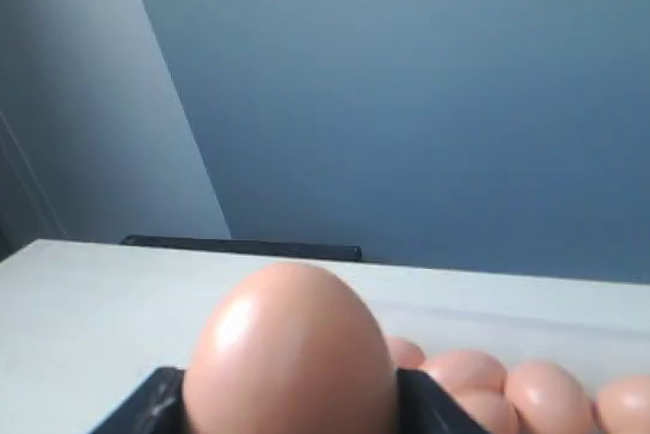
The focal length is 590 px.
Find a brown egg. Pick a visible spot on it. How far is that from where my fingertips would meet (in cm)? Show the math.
Where the fingertips would meet: at (292, 408), depth ≈ 12.0 cm
Brown egg: at (290, 396), depth ≈ 9.8 cm
Ahead = object depth − fingertip depth = 9.8 − 12.0 = -2.2 cm
Right of the fingertips ≈ 0.0 cm
Down from the fingertips ≈ -0.8 cm
Straight-line distance = √(ahead² + right² + down²) = √((-2.2)² + 0.0² + (-0.8)²) = 2.3 cm
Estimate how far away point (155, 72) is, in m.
1.113
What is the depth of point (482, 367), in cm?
36.3
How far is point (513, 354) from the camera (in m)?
0.376
